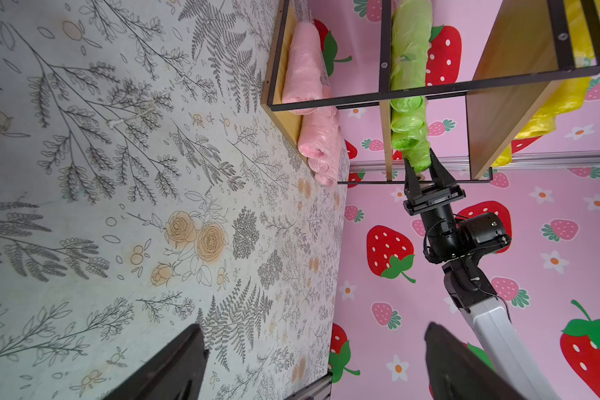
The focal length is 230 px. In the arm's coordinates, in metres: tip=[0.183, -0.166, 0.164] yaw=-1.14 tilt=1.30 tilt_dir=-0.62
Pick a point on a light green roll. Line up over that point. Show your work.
Light green roll: at (411, 120)
Going straight down, the gripper lands at: (81, 292)
Offset right in the image ≈ 0.276 m
Offset up in the image ≈ 0.170 m
Image right, in the arm's axes = (cos(yaw), sin(yaw)) = (cos(-1.14), sin(-1.14)) = (0.418, -0.909)
Image up, in the arm's axes = (-sin(yaw), cos(yaw)) = (0.909, 0.418)
Move = offset right * image right + offset up * image up = 0.276 * (0.418, -0.909) + 0.170 * (0.909, 0.418) = (0.270, -0.180) m
New position = tip + move = (0.183, -0.166) + (0.270, -0.180) = (0.453, -0.346) m
Length of the move = sqrt(0.270^2 + (-0.180)^2) = 0.324 m
Lined up before the move (within 0.02 m)? 0.324 >= 0.02, so no
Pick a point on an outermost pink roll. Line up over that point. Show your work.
Outermost pink roll: at (303, 87)
Going straight down, the gripper lands at: (81, 292)
Offset right in the image ≈ 0.225 m
Offset up in the image ≈ 0.218 m
Image right, in the arm's axes = (cos(yaw), sin(yaw)) = (cos(-1.14), sin(-1.14)) = (0.418, -0.909)
Image up, in the arm's axes = (-sin(yaw), cos(yaw)) = (0.909, 0.418)
Move = offset right * image right + offset up * image up = 0.225 * (0.418, -0.909) + 0.218 * (0.909, 0.418) = (0.292, -0.113) m
New position = tip + move = (0.183, -0.166) + (0.292, -0.113) = (0.475, -0.279) m
Length of the move = sqrt(0.292^2 + (-0.113)^2) = 0.313 m
Lined up before the move (within 0.02 m)? 0.313 >= 0.02, so no
